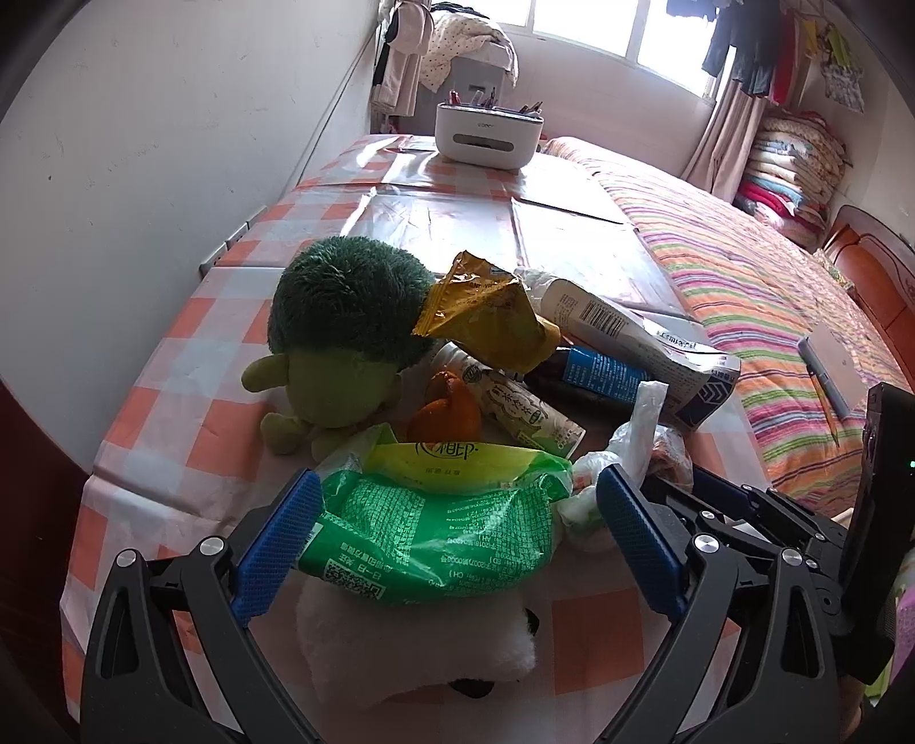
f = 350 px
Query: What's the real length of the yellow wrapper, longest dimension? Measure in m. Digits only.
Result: 0.07
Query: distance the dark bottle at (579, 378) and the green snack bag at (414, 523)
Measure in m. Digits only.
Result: 0.14
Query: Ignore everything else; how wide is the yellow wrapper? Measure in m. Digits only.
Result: 0.05
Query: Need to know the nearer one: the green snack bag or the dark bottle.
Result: green snack bag
